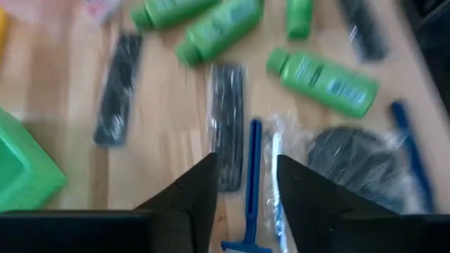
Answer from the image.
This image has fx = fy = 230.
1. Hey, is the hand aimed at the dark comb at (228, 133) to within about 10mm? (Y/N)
N
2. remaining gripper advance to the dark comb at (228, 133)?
9.3cm
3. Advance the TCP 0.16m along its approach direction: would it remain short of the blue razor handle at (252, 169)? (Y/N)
N
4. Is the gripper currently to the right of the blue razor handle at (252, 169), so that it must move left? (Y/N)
N
